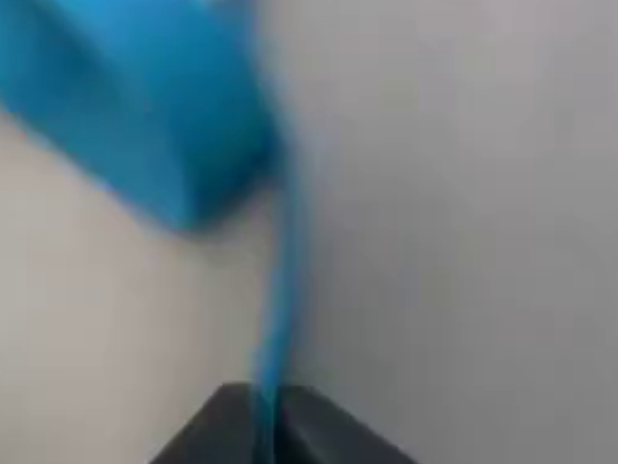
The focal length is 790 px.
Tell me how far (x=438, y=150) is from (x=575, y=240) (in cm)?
2.3

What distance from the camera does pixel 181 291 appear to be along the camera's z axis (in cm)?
11.7

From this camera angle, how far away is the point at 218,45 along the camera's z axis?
105 mm

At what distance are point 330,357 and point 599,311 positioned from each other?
3.8 centimetres

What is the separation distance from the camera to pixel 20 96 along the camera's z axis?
0.118m

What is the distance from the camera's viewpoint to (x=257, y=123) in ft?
0.357

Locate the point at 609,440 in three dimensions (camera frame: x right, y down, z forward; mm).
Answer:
(41, 30, 116)

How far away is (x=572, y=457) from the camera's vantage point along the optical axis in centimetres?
11.6

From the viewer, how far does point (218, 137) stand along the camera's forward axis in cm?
10.5

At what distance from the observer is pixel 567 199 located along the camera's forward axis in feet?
0.396

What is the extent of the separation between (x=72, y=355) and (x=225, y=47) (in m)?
0.050

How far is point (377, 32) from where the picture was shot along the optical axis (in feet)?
0.405

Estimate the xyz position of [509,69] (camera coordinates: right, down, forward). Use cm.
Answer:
(2.9, -2.4, 12.3)

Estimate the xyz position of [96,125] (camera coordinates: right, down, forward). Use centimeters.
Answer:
(-3.2, -1.6, 11.7)

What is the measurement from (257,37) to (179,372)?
0.171 ft

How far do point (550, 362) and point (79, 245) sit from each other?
0.071 meters

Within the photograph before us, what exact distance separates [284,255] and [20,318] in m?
0.041

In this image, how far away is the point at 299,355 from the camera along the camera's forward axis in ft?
0.383
